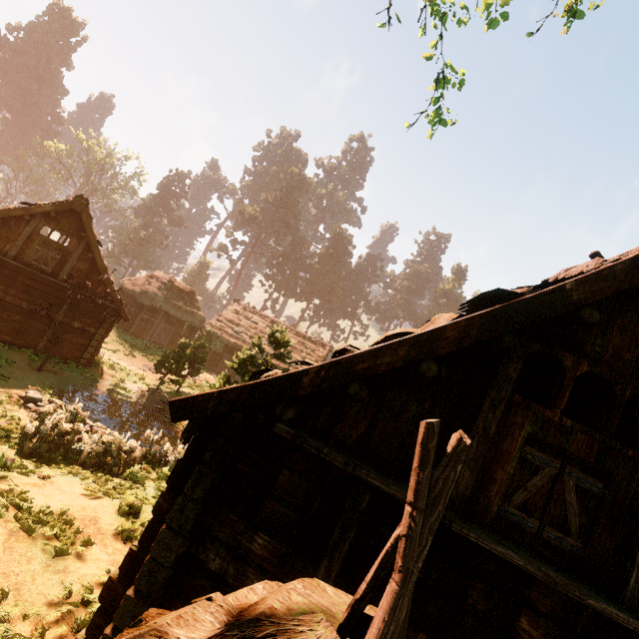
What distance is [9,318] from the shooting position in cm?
1541

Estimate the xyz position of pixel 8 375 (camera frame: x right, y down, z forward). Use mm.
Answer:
(-12267, 2225, 12602)

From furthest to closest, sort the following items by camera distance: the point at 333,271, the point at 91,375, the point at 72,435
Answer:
1. the point at 333,271
2. the point at 91,375
3. the point at 72,435

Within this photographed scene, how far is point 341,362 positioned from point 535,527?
3.09 meters

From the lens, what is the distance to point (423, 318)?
64.8 meters

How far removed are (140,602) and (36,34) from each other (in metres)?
94.1

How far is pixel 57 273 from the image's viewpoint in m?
16.5

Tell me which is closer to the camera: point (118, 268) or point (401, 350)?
point (401, 350)

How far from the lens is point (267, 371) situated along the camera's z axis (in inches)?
178

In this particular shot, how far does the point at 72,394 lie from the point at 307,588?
17424 millimetres

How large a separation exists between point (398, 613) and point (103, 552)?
6.72m

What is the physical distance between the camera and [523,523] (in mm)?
3889

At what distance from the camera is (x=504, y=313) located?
3863 millimetres

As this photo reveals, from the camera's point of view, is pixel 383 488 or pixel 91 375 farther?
pixel 91 375

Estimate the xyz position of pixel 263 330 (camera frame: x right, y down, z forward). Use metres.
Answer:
(-6.10, 1.24, 34.53)

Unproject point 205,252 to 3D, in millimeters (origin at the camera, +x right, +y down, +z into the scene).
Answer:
(-28267, -16664, 79000)

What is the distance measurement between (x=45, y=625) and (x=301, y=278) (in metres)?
59.3

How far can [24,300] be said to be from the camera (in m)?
15.6

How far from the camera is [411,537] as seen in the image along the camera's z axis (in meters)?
1.28

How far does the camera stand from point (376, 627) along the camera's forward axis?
121 centimetres

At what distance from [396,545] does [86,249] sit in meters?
20.7

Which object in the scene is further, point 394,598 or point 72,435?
point 72,435

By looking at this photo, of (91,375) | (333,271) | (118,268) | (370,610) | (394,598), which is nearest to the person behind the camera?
(394,598)
